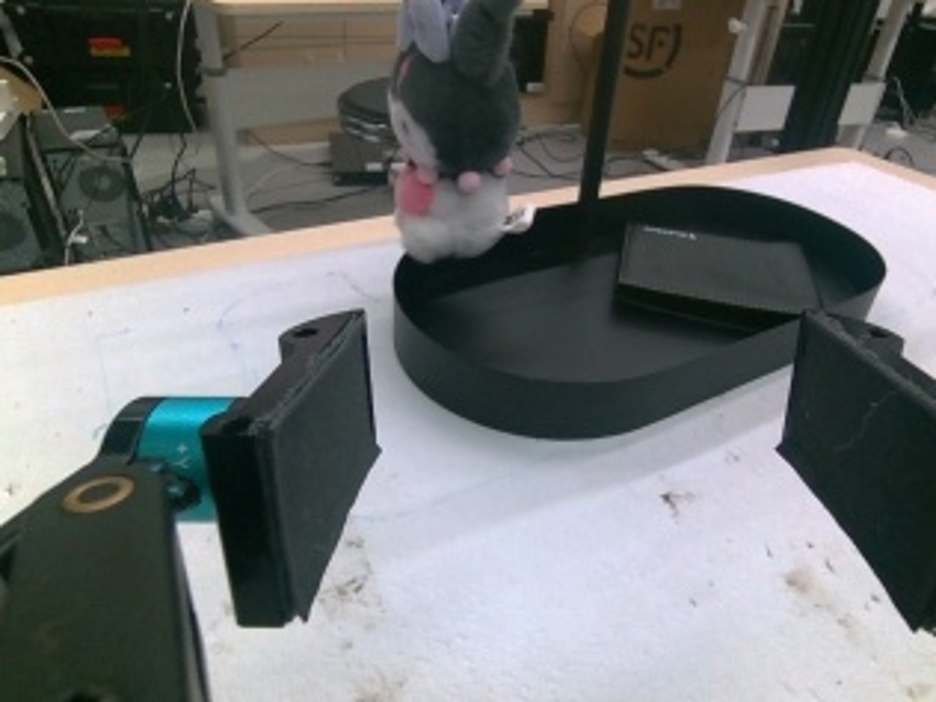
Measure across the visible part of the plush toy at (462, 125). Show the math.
True size ≈ 5.5 cm
Opposite edges: (395, 127), (517, 124)
Size in pixels = √((517 - 395)² + (127 - 124)²) = 122 px
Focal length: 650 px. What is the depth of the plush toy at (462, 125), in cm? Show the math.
Distance = focal length × true size / size in pixels = 650 × 5.5 / 122 = 29.3 cm
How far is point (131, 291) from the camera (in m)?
0.327
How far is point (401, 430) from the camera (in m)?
0.261
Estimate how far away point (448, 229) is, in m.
0.310
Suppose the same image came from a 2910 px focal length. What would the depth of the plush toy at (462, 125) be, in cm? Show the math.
Distance = focal length × true size / size in pixels = 2910 × 5.5 / 122 = 131.2 cm
